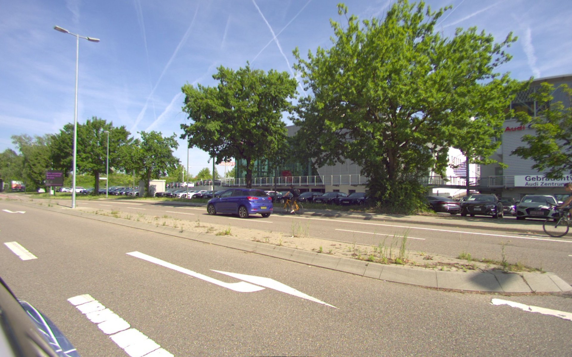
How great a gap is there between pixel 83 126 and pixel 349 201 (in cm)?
5323

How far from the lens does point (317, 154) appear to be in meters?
19.1

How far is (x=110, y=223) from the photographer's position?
11.4 metres

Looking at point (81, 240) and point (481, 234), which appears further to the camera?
point (481, 234)

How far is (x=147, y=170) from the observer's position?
121 ft

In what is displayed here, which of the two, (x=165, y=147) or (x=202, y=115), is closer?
(x=202, y=115)

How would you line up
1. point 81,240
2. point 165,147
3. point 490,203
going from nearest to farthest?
point 81,240, point 490,203, point 165,147

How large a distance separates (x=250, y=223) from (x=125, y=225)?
14.8 feet

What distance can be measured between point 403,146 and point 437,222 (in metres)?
6.33

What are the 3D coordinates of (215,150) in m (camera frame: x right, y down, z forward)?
(-6.11, -2.47, 27.43)

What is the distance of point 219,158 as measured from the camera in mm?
27078

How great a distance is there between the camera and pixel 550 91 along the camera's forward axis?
43.1 feet

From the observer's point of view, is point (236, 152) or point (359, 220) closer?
point (359, 220)

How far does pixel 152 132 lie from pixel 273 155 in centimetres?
2306

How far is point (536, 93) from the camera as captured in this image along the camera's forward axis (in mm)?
13298

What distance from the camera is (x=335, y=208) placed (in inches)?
799

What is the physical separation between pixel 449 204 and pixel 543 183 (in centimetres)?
1247

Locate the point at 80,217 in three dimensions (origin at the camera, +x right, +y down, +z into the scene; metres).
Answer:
(-9.34, 1.82, 13.82)

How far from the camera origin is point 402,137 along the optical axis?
1738 centimetres

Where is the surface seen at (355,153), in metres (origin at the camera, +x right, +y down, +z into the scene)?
(4.22, -1.30, 16.96)

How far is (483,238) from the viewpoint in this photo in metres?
8.98

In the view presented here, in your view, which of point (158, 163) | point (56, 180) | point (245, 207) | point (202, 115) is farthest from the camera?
point (56, 180)

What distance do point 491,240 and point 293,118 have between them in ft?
41.7
